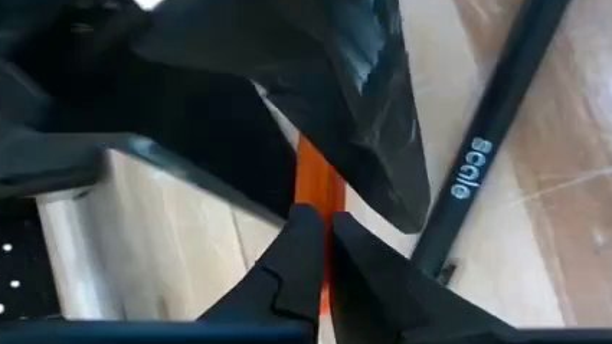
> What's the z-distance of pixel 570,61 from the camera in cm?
Maybe 11.9 cm.
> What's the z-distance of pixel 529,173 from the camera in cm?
Maybe 13.0 cm.
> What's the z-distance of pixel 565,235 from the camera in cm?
Maybe 12.6 cm.
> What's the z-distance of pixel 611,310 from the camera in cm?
Maybe 12.2 cm.
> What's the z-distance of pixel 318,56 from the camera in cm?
Maybe 7.4 cm.
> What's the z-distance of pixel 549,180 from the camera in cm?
Maybe 12.7 cm.
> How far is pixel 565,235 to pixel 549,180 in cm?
It comes to 1.5 cm.
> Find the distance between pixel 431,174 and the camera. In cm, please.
Estimated at 15.0 cm.
